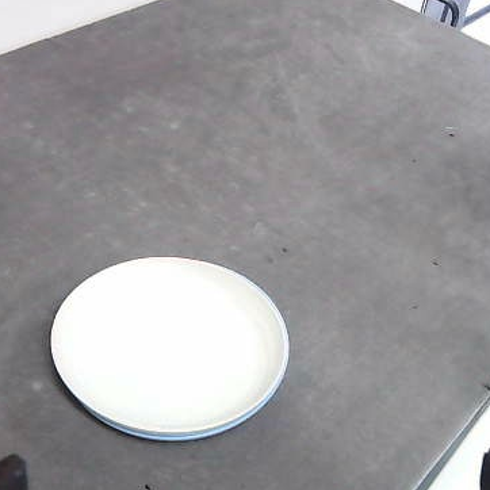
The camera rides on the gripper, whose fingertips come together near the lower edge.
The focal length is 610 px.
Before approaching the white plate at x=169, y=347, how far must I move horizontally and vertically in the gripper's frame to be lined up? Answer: The gripper should go 8.1 cm left and 14.8 cm down.
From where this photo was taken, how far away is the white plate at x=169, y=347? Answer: Approximately 56.3 cm.
